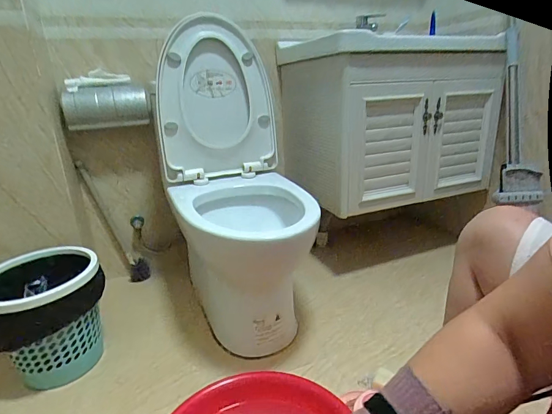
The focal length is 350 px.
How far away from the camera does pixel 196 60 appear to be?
3.152 feet

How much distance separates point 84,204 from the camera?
1.209 meters

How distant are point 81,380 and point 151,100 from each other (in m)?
0.780

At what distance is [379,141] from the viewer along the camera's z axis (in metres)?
1.075

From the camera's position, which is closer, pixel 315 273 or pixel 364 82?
pixel 364 82

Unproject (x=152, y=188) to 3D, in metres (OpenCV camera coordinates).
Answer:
(-0.440, -0.064, 1.249)

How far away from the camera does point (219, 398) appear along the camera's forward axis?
66.8cm

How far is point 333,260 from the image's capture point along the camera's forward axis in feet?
4.444

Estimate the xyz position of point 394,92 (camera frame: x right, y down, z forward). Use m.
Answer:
(0.351, -0.339, 1.039)

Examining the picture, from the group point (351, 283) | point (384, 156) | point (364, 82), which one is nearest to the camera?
point (364, 82)

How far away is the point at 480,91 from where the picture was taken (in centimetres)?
114.3

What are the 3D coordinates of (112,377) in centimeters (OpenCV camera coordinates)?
(-41.3, 43.2, 88.8)

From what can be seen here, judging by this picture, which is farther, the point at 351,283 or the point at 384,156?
the point at 351,283

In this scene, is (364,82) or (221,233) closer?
(221,233)

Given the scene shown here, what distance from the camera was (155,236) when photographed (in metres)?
1.314

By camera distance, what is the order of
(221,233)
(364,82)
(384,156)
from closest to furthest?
(221,233)
(364,82)
(384,156)

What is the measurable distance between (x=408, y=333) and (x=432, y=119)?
2.165 ft

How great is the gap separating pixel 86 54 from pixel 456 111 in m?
1.159

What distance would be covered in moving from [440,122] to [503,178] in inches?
10.18

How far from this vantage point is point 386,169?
1125 millimetres

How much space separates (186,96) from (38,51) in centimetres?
40.7

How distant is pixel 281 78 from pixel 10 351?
113.4 centimetres

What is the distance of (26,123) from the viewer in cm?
93.2
